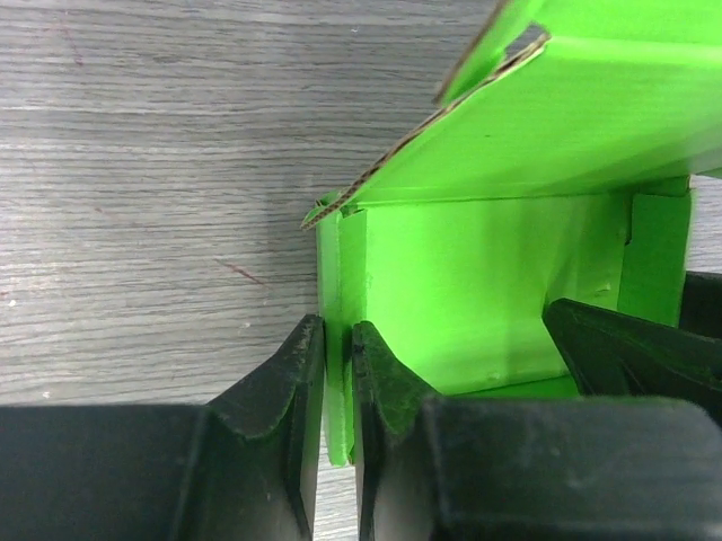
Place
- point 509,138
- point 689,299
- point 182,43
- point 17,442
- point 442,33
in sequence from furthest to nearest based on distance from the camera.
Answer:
1. point 689,299
2. point 442,33
3. point 182,43
4. point 509,138
5. point 17,442

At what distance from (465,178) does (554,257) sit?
0.067m

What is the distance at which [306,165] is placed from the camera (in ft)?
0.496

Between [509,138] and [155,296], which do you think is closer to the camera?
[509,138]

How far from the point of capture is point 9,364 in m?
0.139

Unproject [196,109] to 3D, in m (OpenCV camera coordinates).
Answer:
(-0.047, -0.046, 0.138)

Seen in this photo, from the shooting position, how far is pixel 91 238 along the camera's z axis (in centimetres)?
13.8

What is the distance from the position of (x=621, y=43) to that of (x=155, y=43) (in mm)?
116

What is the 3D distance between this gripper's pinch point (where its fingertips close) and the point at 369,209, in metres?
0.041

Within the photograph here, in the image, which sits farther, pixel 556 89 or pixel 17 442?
pixel 556 89

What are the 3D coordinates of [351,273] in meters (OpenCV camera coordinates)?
(-0.003, 0.001, 0.147)

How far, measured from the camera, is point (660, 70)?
7.6 cm

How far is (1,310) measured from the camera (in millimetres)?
135

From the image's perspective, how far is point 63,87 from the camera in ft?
0.418

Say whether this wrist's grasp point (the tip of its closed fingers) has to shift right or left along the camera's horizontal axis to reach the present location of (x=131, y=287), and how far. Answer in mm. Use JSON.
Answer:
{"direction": "left", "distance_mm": 62}

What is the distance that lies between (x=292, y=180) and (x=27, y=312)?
87mm

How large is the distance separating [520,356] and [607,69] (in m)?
0.134

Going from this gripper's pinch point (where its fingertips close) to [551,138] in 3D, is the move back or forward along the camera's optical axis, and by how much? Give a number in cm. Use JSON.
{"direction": "back", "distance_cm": 4.2}

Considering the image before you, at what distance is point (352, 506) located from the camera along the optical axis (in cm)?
18.7

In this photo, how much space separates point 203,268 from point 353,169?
57mm

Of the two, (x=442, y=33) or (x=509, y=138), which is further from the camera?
(x=442, y=33)

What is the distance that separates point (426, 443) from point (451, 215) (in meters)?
0.140

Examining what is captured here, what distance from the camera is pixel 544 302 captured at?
18.7cm

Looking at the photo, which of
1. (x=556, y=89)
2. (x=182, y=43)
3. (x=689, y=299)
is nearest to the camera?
(x=556, y=89)

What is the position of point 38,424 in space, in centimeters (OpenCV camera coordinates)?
(-2.2, 1.0, 3.2)

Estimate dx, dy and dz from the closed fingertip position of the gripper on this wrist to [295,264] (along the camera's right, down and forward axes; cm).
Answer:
(-1.3, -2.1, 0.9)

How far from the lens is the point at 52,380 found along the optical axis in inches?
5.67
